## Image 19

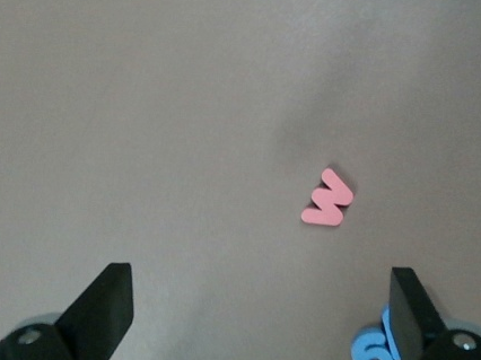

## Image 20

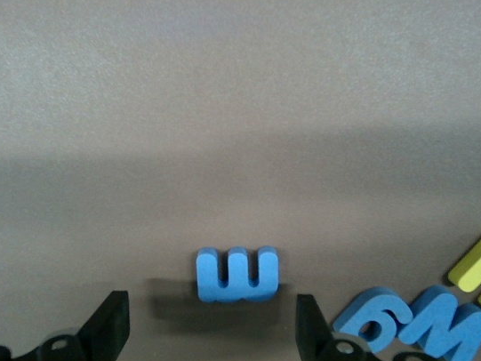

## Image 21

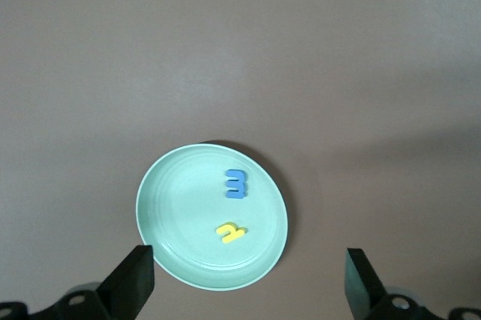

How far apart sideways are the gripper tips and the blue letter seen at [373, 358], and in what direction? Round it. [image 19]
Right 6 centimetres
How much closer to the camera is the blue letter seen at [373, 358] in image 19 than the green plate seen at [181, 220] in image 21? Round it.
18 centimetres
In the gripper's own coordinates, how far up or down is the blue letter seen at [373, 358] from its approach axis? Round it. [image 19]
Down 9 centimetres
